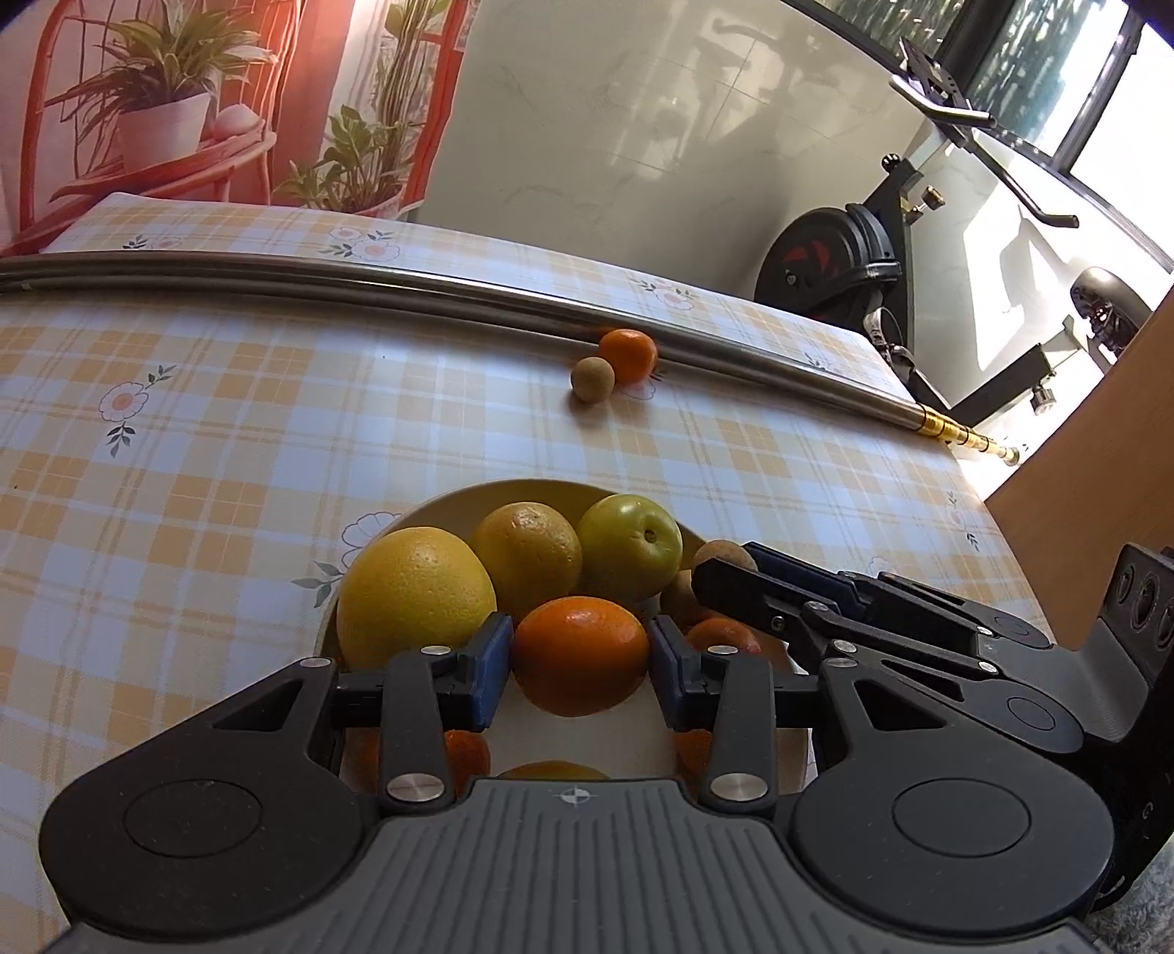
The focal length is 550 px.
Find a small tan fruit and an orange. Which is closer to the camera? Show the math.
Small tan fruit: pixel (593, 379), depth ~ 32.4 cm
Orange: pixel (580, 650), depth ~ 12.4 cm
Depths: 12.4 < 32.4
Answer: orange
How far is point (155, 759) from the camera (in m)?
0.053
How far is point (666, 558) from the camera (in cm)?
22.4
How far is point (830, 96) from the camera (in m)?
1.086
